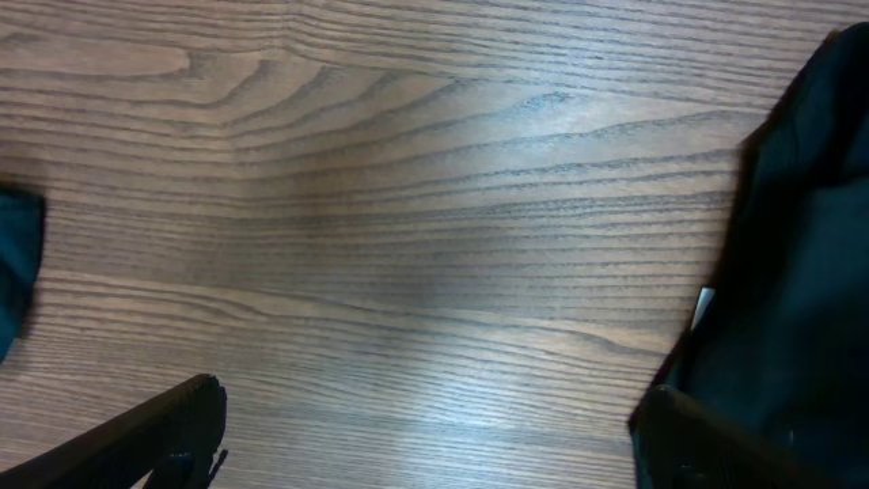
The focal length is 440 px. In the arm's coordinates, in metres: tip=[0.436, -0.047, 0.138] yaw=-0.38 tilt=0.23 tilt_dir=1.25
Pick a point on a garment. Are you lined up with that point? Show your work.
Garment: pixel (22, 205)
Spot straight below the gripper: (438, 247)
Error right in the picture ≈ -0.213 m
Error up in the picture ≈ 0.023 m
Picture right, in the arm's axes = (cos(yaw), sin(yaw)) = (cos(-0.38), sin(-0.38)) = (0.929, -0.371)
Picture up, in the arm's axes = (-sin(yaw), cos(yaw)) = (0.371, 0.929)
Move = error right · picture right + error up · picture up = -0.213 · (0.929, -0.371) + 0.023 · (0.371, 0.929) = (-0.189, 0.100) m
Goal = tip + move = (0.436, -0.047) + (-0.189, 0.100) = (0.247, 0.053) m
Distance to move = √((-0.189)² + 0.100²) = 0.214 m
Lined up (within 0.02 m)? 0.214 ≥ 0.02, so no
